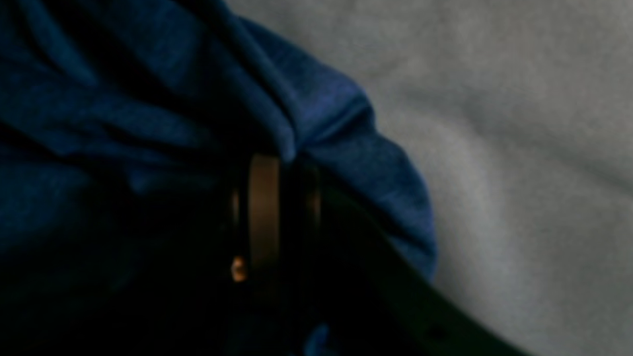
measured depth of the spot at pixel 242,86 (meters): 0.102
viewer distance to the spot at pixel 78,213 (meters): 0.101
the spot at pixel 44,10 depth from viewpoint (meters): 0.095
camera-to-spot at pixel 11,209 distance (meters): 0.093
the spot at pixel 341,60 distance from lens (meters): 0.144
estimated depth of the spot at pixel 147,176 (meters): 0.102
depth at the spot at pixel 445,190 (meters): 0.153
